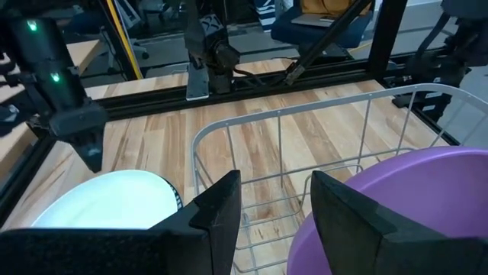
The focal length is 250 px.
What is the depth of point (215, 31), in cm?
46.1
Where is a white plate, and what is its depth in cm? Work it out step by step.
Position in the image: (126, 198)
Edge pixels: (57, 199), (175, 199)
Span in the image = 175 - 57 = 118 px
True span ~ 17.2 cm
Depth = focal length * true span / span in the image = 250 * 17.2 / 118 = 36.4 cm
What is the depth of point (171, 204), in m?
0.35
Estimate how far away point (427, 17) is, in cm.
245.6
